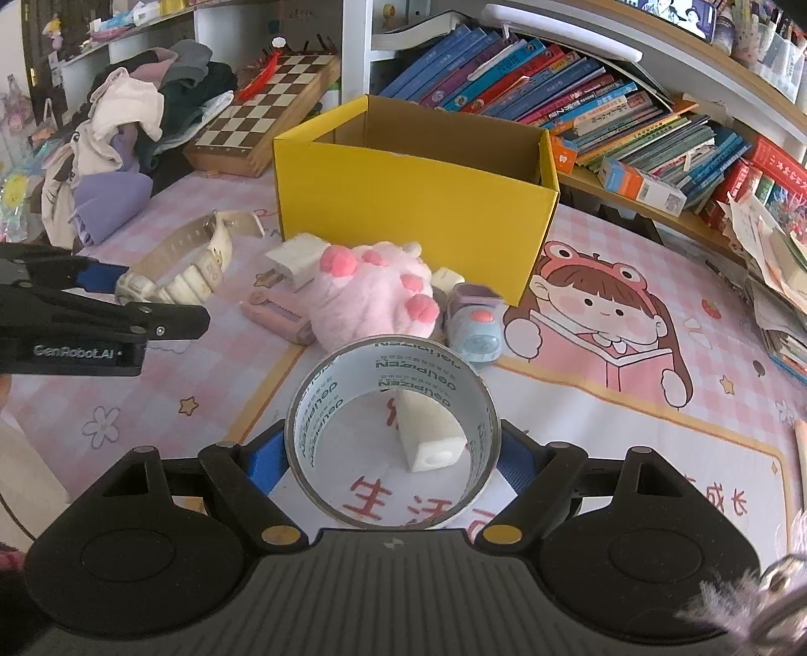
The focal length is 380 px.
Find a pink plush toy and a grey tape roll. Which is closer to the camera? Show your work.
Pink plush toy: pixel (365, 290), depth ~ 22.6 cm
Grey tape roll: pixel (368, 365), depth ~ 15.0 cm
Compare the depths: 15.0 < 22.6
Closer: grey tape roll
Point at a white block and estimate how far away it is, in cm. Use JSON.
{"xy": [295, 258], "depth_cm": 31.2}
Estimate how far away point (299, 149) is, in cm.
27.5
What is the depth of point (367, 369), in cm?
15.0
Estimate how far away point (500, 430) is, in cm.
12.0
